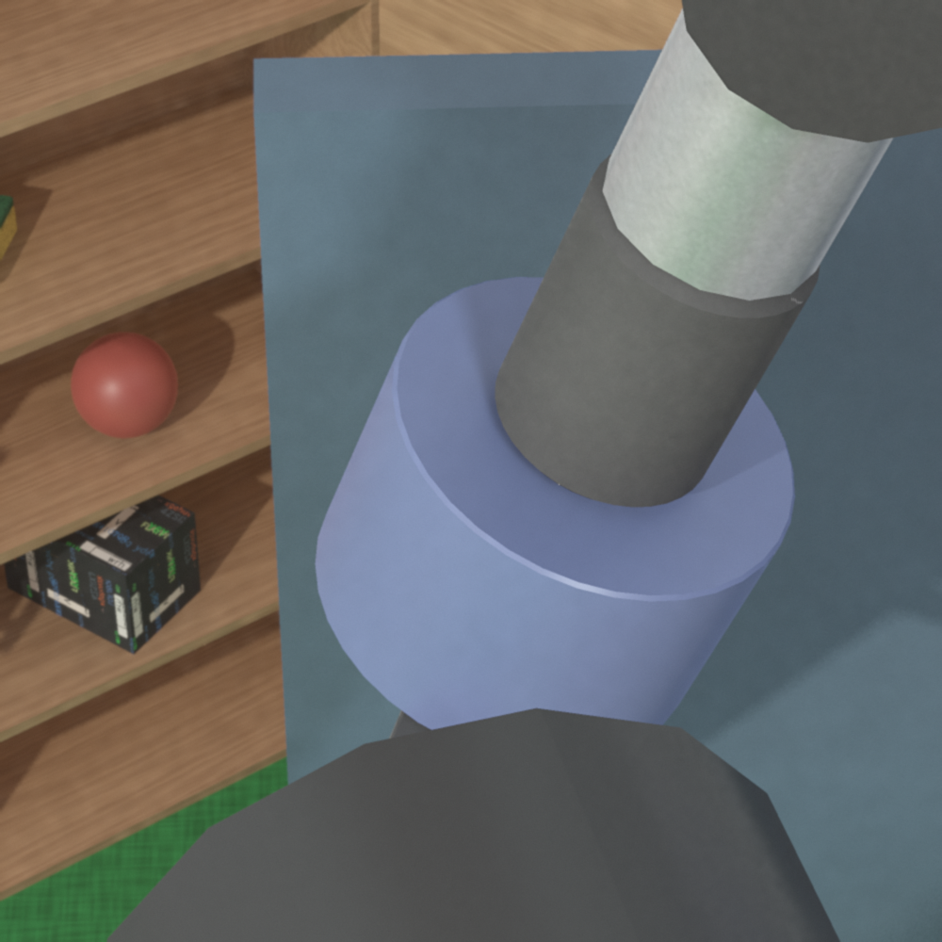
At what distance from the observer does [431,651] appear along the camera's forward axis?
49.5 centimetres

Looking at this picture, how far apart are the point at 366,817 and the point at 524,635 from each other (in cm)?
22.8

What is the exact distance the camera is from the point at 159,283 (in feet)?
5.156

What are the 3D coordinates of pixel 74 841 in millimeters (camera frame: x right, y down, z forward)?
(-278, 261, 1846)

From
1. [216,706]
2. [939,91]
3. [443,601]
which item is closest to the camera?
[939,91]

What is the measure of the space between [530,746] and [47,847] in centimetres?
162.7

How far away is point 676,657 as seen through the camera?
1.629 ft

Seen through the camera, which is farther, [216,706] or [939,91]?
[216,706]

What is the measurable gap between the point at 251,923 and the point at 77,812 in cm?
164.5

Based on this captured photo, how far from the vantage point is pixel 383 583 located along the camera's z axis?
497 mm

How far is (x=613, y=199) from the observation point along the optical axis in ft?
1.481

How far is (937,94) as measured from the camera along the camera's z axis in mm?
399

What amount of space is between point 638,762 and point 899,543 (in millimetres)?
391

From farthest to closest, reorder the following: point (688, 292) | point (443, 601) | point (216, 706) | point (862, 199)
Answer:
point (216, 706) → point (862, 199) → point (443, 601) → point (688, 292)

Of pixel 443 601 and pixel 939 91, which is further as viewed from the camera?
pixel 443 601

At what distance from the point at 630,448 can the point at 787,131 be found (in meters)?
0.076

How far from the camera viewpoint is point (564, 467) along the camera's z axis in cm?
48.0

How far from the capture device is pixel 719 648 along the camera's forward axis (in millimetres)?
669

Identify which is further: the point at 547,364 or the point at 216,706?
the point at 216,706

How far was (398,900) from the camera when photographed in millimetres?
248

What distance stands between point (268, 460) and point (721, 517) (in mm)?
1431

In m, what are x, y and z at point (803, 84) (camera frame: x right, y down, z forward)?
(0.051, -0.060, 0.404)

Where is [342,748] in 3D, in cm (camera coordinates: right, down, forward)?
(-3.4, 7.2, 68.7)
